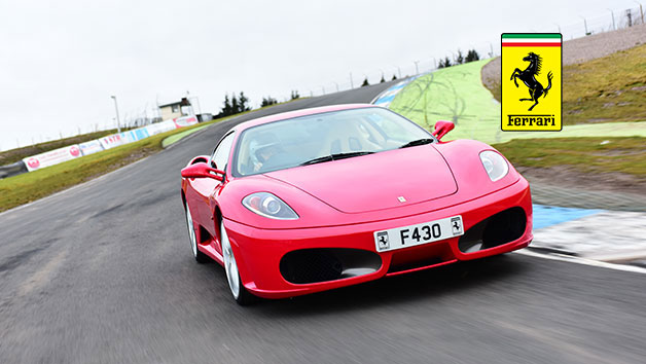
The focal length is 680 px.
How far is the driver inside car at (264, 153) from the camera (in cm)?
480.1
